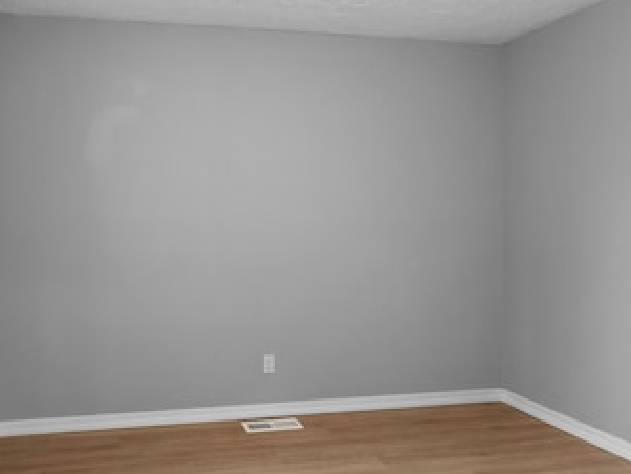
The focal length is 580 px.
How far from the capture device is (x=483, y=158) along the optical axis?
14.1 ft

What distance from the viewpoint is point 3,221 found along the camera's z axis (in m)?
3.18

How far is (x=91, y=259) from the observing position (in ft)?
11.1

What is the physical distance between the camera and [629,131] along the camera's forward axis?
3.44 metres

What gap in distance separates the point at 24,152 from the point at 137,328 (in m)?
1.26

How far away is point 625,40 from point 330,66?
1.61 meters

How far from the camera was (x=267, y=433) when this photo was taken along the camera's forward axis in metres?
3.50

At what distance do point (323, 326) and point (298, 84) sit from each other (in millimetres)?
1580

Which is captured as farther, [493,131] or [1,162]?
[493,131]

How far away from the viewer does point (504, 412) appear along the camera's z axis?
4.15 metres

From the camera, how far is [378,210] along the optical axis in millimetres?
4040

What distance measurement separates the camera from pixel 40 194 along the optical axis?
3249mm

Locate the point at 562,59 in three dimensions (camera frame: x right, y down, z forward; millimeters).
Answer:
(1457, -1083, 3847)

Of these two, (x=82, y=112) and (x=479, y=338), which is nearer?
(x=82, y=112)

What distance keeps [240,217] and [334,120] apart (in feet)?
2.95

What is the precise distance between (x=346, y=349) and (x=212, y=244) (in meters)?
1.14

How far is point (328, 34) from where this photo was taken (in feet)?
12.7

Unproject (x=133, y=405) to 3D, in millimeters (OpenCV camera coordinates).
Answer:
(-1133, 1038, 3485)

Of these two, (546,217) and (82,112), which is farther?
(546,217)

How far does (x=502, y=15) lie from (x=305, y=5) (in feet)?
4.02

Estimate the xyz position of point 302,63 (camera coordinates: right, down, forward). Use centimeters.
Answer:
(-10, -113, 381)
